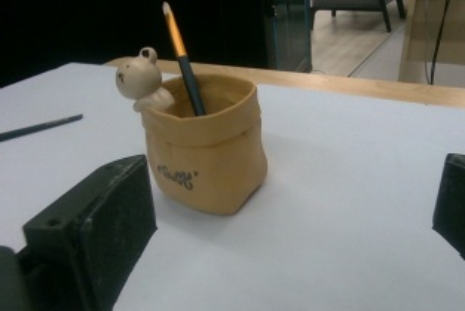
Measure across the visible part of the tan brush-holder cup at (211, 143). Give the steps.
True size ≈ 7.8 cm
Edges: (147, 153), (260, 137)
Size in the image = √((260 - 147)² + (153 - 137)²) = 114 px
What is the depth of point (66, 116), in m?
0.39
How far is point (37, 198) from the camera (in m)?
0.26
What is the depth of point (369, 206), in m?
0.22
